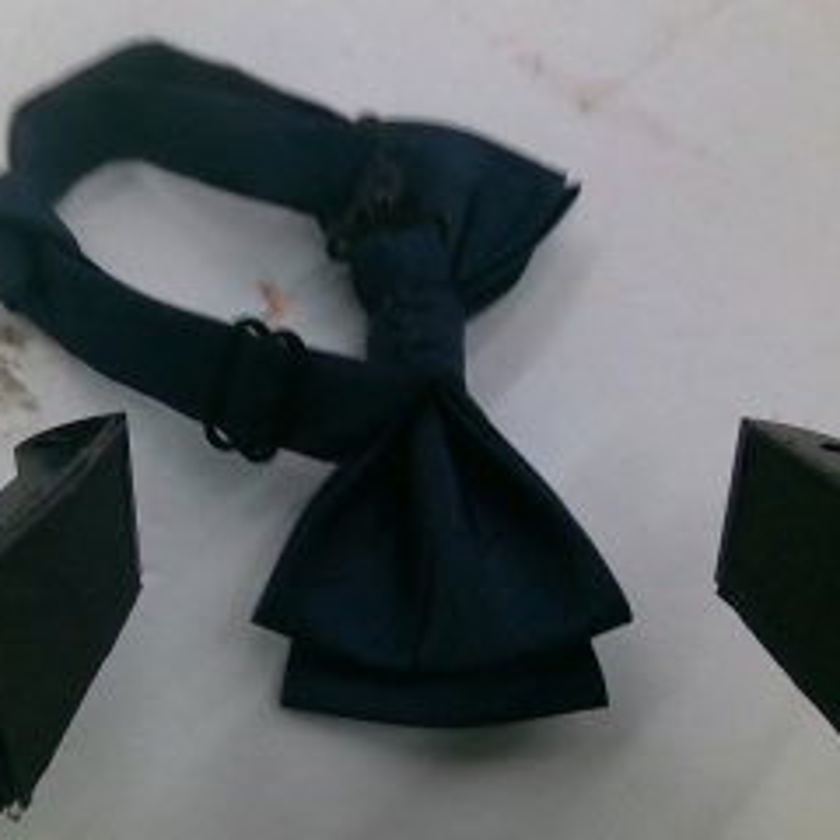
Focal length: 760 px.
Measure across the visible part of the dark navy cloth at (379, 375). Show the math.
Actual size: about 14.4 cm
Endpoints: (145, 48), (603, 688)
Apparent size = sqrt((603 - 145)^2 + (688 - 48)^2) = 787 px
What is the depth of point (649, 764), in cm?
12.1
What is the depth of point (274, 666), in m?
0.123
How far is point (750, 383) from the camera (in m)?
0.151
